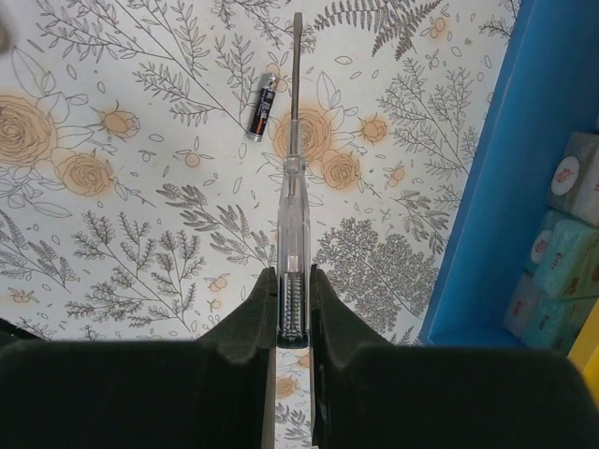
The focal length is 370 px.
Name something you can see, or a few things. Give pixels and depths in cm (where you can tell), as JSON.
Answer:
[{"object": "loose battery", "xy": [261, 107], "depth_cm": 23.1}, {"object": "screwdriver", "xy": [295, 140]}]

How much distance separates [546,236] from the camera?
1.138 feet

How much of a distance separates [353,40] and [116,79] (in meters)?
0.149

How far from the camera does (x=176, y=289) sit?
10.87 inches

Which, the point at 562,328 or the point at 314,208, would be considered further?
the point at 562,328

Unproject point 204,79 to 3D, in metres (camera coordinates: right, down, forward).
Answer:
(-0.058, -0.091, 0.222)

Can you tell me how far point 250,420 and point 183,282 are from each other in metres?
0.227

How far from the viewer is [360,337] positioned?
79 millimetres

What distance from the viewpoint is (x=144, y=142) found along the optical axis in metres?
0.227

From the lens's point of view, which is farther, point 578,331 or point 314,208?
point 578,331

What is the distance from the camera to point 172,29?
206 mm

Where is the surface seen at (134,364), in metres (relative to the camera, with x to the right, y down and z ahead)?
(-0.015, 0.012, 0.033)

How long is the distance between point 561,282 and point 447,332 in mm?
115

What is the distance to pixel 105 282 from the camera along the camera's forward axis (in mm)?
256

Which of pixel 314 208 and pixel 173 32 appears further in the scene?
pixel 314 208

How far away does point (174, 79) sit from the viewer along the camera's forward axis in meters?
0.217

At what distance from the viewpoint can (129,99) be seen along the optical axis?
0.214m

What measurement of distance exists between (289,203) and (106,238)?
166 millimetres
